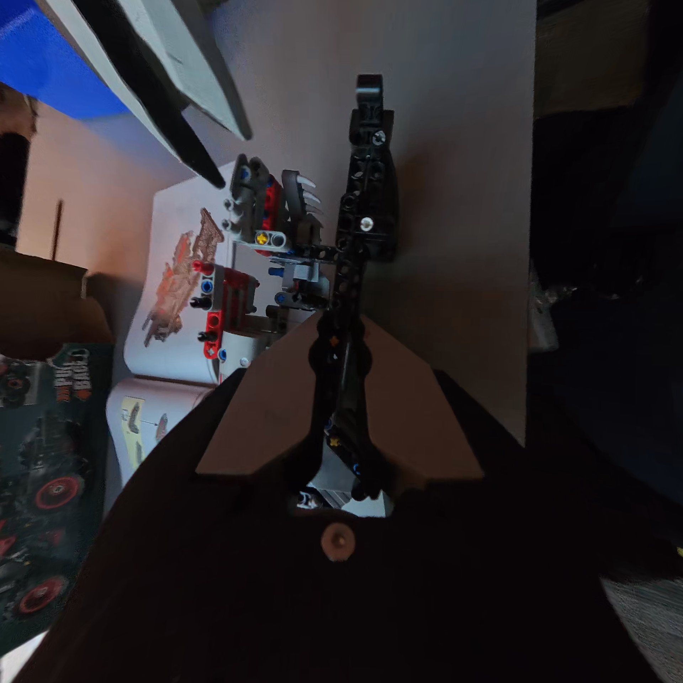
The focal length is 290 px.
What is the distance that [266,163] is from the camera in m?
0.229

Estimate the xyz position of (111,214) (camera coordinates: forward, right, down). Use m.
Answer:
(0.345, -0.277, -0.153)

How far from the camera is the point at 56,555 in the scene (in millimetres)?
262

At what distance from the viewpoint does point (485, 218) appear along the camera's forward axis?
0.493 ft

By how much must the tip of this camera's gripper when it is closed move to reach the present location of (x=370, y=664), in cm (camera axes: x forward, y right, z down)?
(-11.4, 0.4, 5.8)

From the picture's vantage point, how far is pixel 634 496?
0.642 ft

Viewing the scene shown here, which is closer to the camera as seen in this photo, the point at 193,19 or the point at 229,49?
the point at 193,19

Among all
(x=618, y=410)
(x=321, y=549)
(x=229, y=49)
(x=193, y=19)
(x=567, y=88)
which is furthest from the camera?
(x=567, y=88)

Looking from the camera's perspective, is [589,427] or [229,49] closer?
[589,427]

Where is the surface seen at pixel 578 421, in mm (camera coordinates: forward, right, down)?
(193, 159, 54)

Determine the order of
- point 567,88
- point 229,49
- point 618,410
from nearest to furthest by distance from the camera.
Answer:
point 618,410
point 229,49
point 567,88

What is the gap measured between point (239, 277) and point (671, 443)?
0.798ft

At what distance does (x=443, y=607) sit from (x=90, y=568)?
0.059 meters

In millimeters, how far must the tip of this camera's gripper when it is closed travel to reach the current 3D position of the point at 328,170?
115

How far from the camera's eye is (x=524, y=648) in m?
0.039

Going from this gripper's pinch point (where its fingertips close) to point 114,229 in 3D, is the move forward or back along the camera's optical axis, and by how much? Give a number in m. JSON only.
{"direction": "forward", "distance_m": 0.186}

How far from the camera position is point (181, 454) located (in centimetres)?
6.8

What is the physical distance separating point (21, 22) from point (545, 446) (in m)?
0.507

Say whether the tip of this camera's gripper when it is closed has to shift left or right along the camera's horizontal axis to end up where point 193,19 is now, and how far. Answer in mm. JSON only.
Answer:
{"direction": "left", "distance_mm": 50}

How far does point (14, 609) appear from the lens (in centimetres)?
23.8

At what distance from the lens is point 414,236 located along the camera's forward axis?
0.549ft

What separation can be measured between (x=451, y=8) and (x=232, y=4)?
0.746ft

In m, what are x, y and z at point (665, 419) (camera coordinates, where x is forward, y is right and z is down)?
(0.150, 0.169, 0.041)

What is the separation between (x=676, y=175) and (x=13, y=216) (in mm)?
2310

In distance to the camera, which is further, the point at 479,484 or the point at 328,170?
the point at 328,170

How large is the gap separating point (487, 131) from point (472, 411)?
15.7 cm

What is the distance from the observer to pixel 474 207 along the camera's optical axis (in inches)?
6.04
